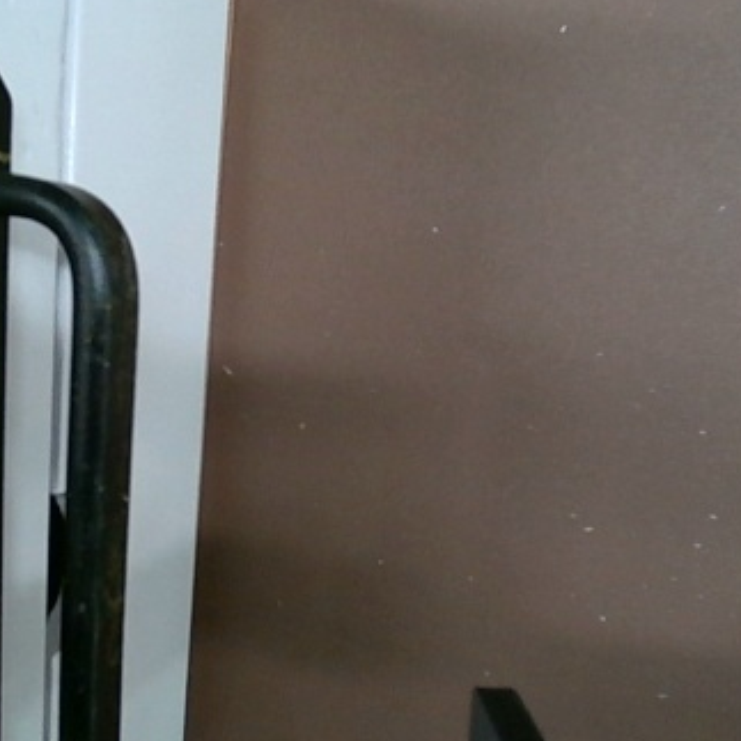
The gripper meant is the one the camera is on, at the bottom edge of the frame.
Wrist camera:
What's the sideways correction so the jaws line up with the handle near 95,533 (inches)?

Probably 0.7 in left.

